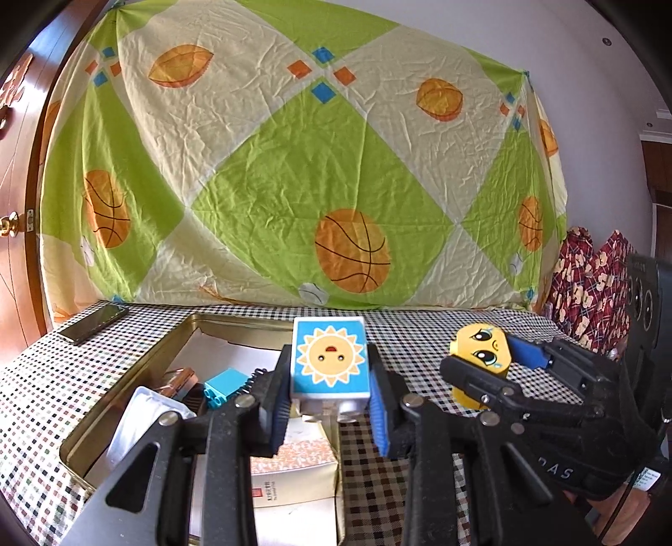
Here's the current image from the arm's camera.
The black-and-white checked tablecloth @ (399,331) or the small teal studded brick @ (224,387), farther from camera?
the black-and-white checked tablecloth
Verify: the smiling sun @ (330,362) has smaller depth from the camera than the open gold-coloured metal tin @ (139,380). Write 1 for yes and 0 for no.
1
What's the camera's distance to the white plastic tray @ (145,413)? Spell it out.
five inches
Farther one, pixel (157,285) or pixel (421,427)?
pixel (157,285)
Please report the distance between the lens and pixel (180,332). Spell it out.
eleven inches
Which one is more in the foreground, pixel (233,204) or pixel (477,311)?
pixel (233,204)
